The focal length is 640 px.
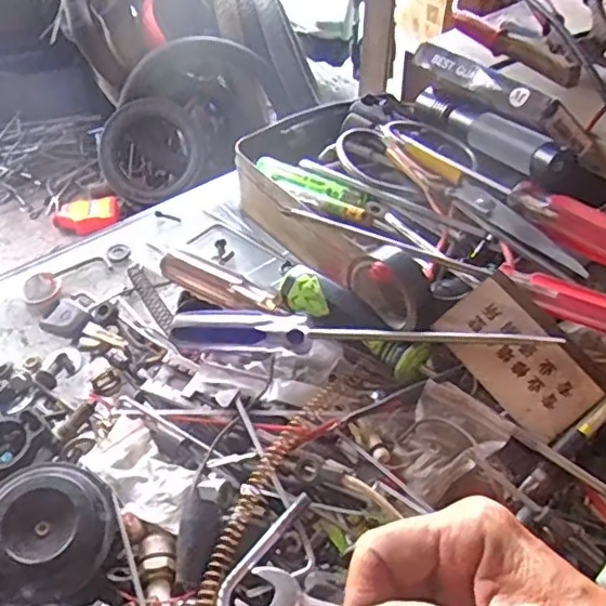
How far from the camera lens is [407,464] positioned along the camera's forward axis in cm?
36.0

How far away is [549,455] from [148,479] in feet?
0.712

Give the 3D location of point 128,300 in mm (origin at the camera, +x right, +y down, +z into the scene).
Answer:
(-131, -2, 470)

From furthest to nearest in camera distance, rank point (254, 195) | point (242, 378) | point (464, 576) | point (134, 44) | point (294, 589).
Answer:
point (134, 44) > point (254, 195) > point (242, 378) > point (294, 589) > point (464, 576)

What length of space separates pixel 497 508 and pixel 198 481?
17.4 cm

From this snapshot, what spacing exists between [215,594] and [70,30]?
2230 mm

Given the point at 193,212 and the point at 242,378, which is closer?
the point at 242,378

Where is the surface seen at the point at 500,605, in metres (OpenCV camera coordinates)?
(0.067, 0.102, 0.221)

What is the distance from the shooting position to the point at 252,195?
0.511 metres

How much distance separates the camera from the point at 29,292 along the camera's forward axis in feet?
1.555

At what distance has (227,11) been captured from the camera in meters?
2.251

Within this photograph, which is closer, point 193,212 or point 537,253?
point 537,253

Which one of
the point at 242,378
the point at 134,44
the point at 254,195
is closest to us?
the point at 242,378

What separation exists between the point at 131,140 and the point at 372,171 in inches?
75.38

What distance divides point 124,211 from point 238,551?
2.061 meters

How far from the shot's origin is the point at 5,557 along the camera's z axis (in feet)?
0.986

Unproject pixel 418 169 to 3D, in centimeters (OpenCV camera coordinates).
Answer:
(8.4, -9.8, 47.1)

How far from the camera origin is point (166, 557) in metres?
0.319

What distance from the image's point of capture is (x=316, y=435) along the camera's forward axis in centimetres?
37.2

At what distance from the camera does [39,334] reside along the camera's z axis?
0.450 metres

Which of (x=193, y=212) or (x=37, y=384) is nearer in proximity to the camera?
(x=37, y=384)

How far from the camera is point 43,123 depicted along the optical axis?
251.2 centimetres

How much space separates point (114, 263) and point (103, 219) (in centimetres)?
175.2
